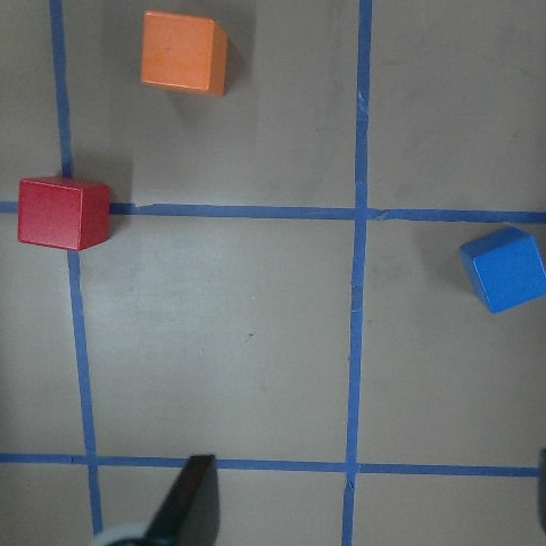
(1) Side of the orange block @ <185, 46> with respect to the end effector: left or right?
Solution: left
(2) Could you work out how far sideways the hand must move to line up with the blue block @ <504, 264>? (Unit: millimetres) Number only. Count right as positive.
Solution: 116
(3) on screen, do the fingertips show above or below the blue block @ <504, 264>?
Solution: below
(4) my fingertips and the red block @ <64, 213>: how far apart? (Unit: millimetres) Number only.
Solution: 338
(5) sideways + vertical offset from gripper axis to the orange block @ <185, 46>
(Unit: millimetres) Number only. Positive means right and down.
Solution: (-118, -193)
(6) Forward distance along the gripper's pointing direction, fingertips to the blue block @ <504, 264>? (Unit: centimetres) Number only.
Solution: 24.9
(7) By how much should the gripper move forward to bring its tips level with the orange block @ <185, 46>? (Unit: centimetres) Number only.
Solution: 23.3
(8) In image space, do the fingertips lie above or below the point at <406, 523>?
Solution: above
